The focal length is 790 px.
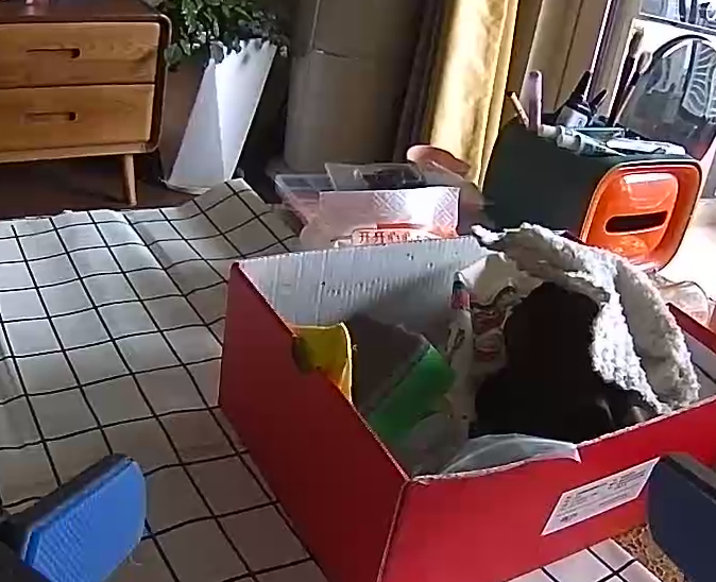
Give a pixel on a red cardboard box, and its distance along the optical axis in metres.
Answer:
[406,499], 0.328 metres

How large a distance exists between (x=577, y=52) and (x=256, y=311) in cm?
159.7

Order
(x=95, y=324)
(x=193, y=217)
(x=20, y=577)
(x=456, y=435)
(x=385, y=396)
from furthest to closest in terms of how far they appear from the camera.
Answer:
(x=193, y=217)
(x=95, y=324)
(x=456, y=435)
(x=385, y=396)
(x=20, y=577)

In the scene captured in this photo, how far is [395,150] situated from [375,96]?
0.148 metres

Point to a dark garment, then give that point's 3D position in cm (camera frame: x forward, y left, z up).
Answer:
(549, 361), at (45.2, -11.1, -4.1)

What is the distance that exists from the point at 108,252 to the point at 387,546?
0.423 metres

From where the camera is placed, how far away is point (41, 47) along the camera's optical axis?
1.560 metres

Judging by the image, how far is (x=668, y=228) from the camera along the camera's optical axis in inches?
30.77

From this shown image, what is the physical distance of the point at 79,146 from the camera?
1719 millimetres

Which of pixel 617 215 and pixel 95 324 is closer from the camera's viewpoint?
pixel 95 324

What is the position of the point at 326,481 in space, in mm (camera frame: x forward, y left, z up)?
(392, 16, -95)

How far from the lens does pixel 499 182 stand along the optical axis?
76.1cm

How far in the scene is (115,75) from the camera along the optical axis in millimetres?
1680

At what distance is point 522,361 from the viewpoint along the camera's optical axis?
474 mm

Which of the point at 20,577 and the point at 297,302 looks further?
the point at 297,302

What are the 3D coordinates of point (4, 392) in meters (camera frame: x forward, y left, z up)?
(0.487, 0.234, -0.068)

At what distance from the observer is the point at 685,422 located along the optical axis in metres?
0.411

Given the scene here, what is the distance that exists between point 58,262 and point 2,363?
151mm

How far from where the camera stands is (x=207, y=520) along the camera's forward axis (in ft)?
1.394
